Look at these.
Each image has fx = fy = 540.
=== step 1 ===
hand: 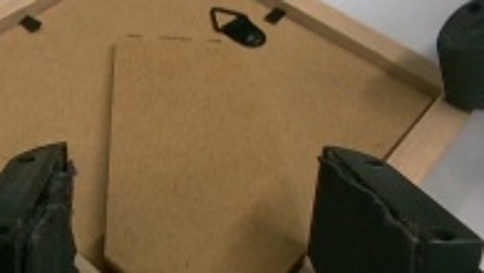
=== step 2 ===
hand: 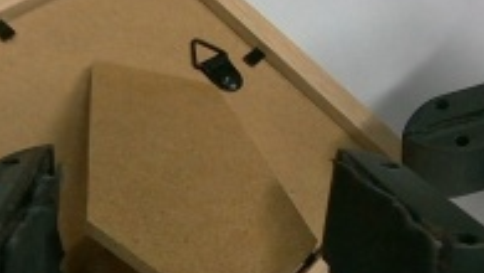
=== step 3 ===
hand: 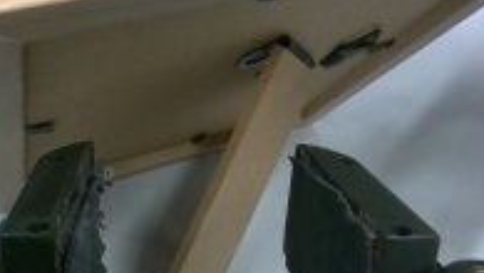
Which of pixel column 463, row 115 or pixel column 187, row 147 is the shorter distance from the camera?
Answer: Pixel column 187, row 147.
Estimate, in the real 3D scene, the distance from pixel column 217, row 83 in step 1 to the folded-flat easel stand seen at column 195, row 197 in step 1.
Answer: Approximately 0.037 metres.
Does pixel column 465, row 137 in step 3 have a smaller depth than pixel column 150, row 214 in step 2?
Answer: No.
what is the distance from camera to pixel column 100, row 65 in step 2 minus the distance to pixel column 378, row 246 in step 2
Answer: Approximately 0.052 metres.
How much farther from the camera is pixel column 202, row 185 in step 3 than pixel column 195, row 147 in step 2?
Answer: 0.069 metres.
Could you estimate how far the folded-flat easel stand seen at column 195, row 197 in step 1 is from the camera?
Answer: Approximately 0.116 metres.
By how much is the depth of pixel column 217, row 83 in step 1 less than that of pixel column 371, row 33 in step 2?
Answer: 0.099 metres.
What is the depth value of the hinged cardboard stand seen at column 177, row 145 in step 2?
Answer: Approximately 0.114 metres.
